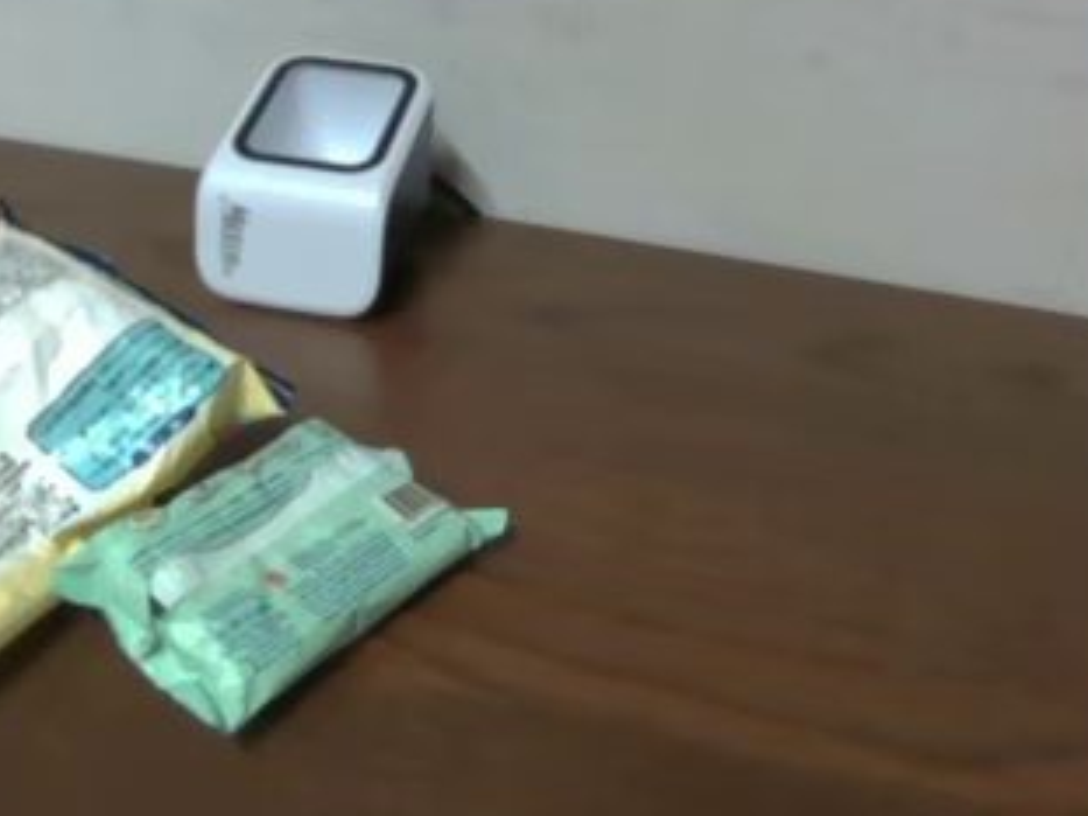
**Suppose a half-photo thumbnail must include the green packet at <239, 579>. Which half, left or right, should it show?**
Left

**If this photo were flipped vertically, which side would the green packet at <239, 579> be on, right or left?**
Left

